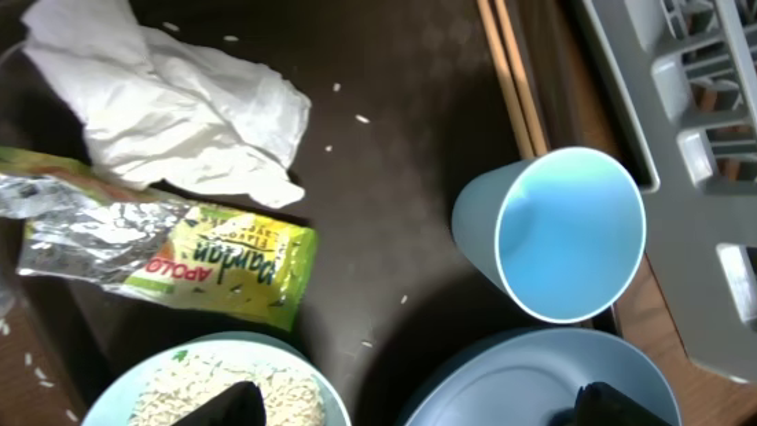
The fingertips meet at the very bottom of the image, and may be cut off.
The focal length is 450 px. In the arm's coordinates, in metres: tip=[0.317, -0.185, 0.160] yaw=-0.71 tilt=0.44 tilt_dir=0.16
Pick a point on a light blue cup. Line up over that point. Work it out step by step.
Light blue cup: pixel (565, 235)
Spot straight below the gripper: (338, 272)
Error right in the image ≈ 0.119 m
Error up in the image ≈ 0.022 m
Image right, in the arm's axes = (cos(yaw), sin(yaw)) = (cos(-0.71), sin(-0.71)) = (0.758, -0.652)
Image up, in the arm's axes = (-sin(yaw), cos(yaw)) = (0.652, 0.758)
Move = error right · image right + error up · image up = 0.119 · (0.758, -0.652) + 0.022 · (0.652, 0.758) = (0.105, -0.061) m
Goal = tip + move = (0.317, -0.185) + (0.105, -0.061) = (0.422, -0.246) m
Distance to move = √(0.105² + (-0.061)²) = 0.121 m
Lined up before moving (within 0.02 m)? 0.121 ≥ 0.02, so no
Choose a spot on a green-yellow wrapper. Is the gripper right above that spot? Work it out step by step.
Green-yellow wrapper: pixel (173, 254)
Spot straight below the gripper: (338, 272)
Error right in the image ≈ -0.081 m
Error up in the image ≈ 0.015 m
Image right, in the arm's axes = (cos(yaw), sin(yaw)) = (cos(-0.71), sin(-0.71)) = (0.758, -0.652)
Image up, in the arm's axes = (-sin(yaw), cos(yaw)) = (0.652, 0.758)
Move = error right · image right + error up · image up = -0.081 · (0.758, -0.652) + 0.015 · (0.652, 0.758) = (-0.052, 0.064) m
Goal = tip + move = (0.317, -0.185) + (-0.052, 0.064) = (0.265, -0.121) m
Distance to move = √((-0.052)² + 0.064²) = 0.082 m
Lined up (within 0.02 m)? 0.082 ≥ 0.02, so no
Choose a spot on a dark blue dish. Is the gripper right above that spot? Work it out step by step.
Dark blue dish: pixel (532, 411)
Spot straight below the gripper: (338, 272)
Error right in the image ≈ 0.126 m
Error up in the image ≈ -0.101 m
Image right, in the arm's axes = (cos(yaw), sin(yaw)) = (cos(-0.71), sin(-0.71)) = (0.758, -0.652)
Image up, in the arm's axes = (-sin(yaw), cos(yaw)) = (0.652, 0.758)
Move = error right · image right + error up · image up = 0.126 · (0.758, -0.652) + (-0.101) · (0.652, 0.758) = (0.030, -0.159) m
Goal = tip + move = (0.317, -0.185) + (0.030, -0.159) = (0.347, -0.344) m
Distance to move = √(0.030² + (-0.159)²) = 0.162 m
Lined up (within 0.02 m)? 0.162 ≥ 0.02, so no
